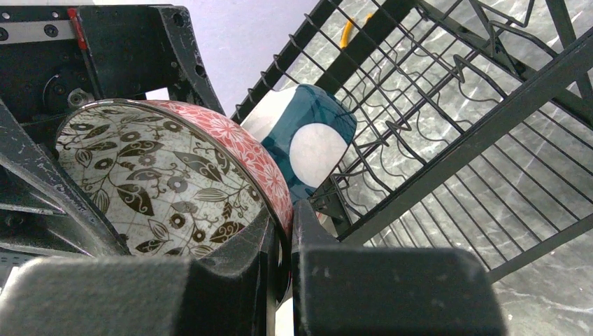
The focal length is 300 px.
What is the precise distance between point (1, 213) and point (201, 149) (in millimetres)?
97

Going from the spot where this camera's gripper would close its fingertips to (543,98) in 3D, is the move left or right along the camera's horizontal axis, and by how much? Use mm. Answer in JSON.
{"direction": "right", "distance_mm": 111}

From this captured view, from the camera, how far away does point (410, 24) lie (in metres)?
0.526

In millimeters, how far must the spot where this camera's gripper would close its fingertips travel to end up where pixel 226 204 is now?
36

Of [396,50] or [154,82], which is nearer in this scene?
[154,82]

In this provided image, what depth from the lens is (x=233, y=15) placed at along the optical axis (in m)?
0.680

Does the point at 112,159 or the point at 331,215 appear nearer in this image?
the point at 112,159

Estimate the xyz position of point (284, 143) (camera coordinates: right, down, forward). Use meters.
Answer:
(-0.011, -0.014, 0.193)

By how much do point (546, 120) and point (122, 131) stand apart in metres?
0.403

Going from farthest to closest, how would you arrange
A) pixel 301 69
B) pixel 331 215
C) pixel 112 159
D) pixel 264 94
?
pixel 301 69
pixel 331 215
pixel 264 94
pixel 112 159

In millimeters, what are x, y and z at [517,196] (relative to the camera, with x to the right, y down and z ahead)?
(236, 33, 330)

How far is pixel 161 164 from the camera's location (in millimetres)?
159

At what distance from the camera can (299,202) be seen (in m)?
0.135

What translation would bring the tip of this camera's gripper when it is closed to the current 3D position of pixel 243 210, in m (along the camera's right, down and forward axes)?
(-0.025, 0.004, 0.008)

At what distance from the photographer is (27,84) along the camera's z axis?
15.3 centimetres

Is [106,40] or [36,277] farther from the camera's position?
[106,40]

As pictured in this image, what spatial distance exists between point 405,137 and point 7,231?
44.3 cm

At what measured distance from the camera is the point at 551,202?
12.05 inches

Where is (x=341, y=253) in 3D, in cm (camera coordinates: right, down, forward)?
(0.4, 1.0, 3.4)

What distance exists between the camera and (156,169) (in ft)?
0.524

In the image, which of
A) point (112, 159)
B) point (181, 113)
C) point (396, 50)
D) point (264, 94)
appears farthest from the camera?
point (396, 50)

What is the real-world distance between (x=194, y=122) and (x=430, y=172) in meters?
0.113

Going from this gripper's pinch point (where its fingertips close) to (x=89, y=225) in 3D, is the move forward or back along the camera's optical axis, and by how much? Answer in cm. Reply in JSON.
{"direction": "back", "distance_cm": 2.7}

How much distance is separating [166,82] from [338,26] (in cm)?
59.0

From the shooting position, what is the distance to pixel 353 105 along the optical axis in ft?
1.869

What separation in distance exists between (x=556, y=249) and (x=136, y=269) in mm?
377

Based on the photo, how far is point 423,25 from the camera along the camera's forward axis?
505 millimetres
